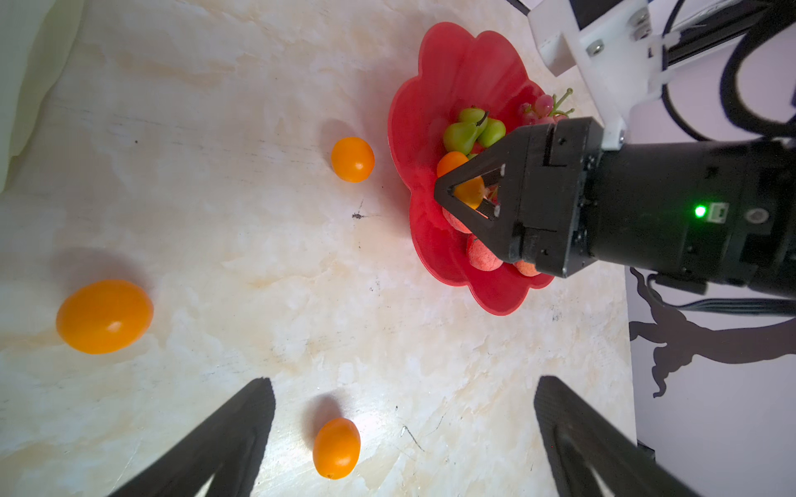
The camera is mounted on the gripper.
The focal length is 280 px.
(1) Would swinging the camera right bring the orange ball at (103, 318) closer to the middle of the image?
[A] yes [B] no
Solution: B
(2) If the orange ball gets towed away from the middle of the image, which side goes last, left or right?
[A] right [B] left
Solution: A
